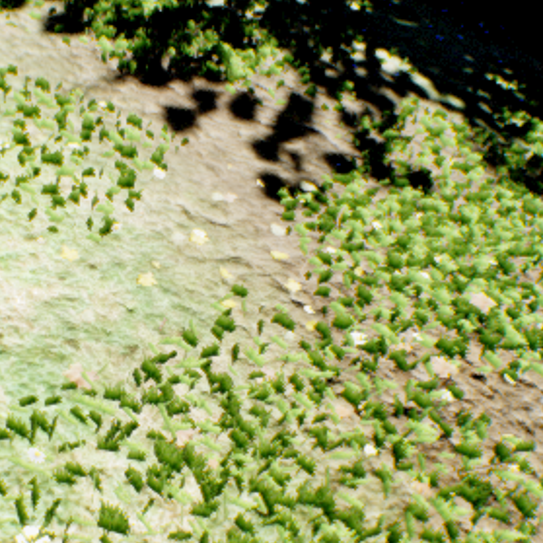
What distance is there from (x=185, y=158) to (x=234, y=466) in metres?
2.42

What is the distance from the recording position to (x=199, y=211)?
148 inches

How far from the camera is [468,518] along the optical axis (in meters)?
2.75

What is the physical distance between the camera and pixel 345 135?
558 cm

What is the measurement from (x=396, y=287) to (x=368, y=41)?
4722 millimetres

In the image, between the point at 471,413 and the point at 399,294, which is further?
the point at 399,294

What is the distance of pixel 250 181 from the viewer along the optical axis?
4.33 meters

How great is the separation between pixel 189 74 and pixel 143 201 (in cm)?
224

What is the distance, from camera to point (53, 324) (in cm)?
265

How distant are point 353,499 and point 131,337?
3.80 feet

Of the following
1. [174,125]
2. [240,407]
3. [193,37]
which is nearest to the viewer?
[240,407]

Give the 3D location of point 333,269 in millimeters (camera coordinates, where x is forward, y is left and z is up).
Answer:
(3746, -322, -3)

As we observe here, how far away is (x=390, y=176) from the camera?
5.13 metres

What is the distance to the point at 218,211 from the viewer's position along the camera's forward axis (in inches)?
151

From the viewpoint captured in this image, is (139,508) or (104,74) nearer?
(139,508)

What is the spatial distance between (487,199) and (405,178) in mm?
599

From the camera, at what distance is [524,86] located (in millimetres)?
8465

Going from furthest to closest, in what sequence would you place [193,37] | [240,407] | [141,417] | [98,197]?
[193,37] → [98,197] → [240,407] → [141,417]

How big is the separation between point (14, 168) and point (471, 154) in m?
3.92

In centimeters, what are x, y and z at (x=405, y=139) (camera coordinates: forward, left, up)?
(581, -107, 110)

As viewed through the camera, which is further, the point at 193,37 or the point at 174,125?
the point at 193,37

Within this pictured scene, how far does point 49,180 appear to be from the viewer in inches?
138

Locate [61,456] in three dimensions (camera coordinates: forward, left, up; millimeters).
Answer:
(2176, 783, -693)
